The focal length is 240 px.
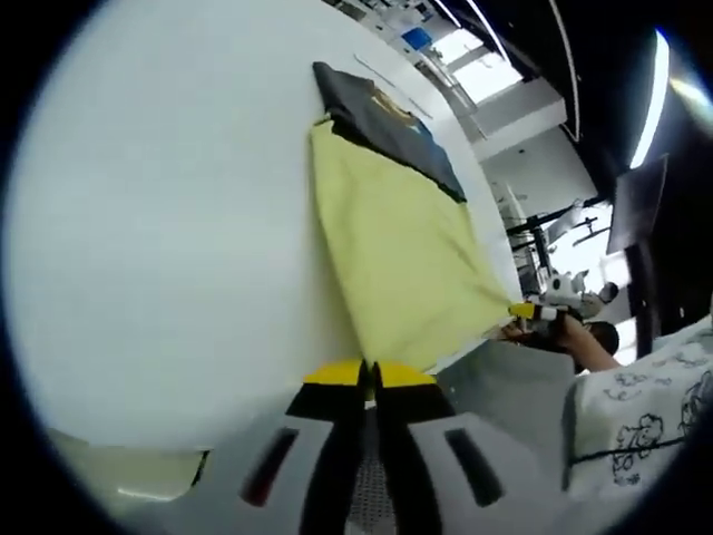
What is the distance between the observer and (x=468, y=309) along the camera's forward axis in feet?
0.91

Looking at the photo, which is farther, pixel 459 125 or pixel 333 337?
pixel 459 125

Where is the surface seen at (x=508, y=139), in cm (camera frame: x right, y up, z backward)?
(274.0, 236.0, -348.7)

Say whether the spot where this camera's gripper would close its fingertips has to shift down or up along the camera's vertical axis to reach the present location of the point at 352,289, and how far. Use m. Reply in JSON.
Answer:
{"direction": "up", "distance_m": 0.032}

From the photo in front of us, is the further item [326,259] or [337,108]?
[337,108]

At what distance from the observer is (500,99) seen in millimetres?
3135

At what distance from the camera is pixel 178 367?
0.08 metres

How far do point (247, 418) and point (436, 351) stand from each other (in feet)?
0.54

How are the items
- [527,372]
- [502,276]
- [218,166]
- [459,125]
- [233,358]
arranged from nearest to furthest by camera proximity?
[233,358], [218,166], [527,372], [502,276], [459,125]

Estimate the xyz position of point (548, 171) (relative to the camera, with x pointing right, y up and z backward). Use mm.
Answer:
(3802, 1900, -3541)

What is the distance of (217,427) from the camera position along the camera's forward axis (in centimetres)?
8.3

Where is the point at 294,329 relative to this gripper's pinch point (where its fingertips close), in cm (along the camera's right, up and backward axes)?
(-4.2, 0.9, -1.3)

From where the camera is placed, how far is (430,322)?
20.7 cm

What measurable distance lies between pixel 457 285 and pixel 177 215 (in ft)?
0.94

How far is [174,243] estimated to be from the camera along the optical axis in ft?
0.32

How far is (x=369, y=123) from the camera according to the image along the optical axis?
267 mm

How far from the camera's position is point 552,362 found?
0.27 m

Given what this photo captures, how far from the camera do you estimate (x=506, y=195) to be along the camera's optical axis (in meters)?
2.09

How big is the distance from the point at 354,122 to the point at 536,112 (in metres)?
4.61

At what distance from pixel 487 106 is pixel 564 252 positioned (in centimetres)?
311.2

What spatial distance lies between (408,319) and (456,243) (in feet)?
0.58

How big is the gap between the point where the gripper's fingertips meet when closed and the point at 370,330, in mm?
32

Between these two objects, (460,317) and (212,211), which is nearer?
(212,211)

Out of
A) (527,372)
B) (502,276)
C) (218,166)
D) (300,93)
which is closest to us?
(218,166)

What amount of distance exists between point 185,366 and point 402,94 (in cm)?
63.5

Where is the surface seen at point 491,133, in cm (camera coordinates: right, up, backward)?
(228.0, 234.8, -337.4)

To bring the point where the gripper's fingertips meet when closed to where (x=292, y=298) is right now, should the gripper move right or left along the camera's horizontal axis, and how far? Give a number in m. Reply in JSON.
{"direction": "left", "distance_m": 0.045}
